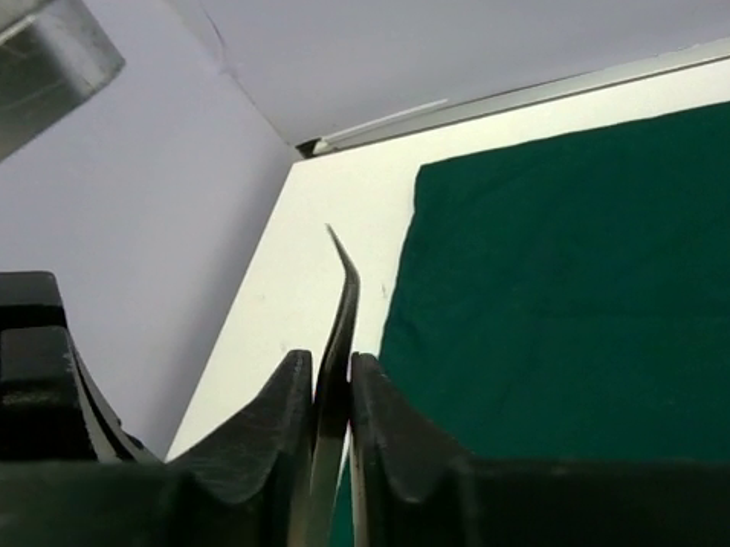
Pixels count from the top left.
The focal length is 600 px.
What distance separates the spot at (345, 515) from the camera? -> 40.4 cm.
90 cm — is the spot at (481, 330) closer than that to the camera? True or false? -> True.
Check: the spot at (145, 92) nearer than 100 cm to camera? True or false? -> True.
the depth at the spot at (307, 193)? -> 66.7 cm.
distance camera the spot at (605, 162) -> 45.8 cm.
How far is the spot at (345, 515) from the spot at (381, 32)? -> 43.6 cm.
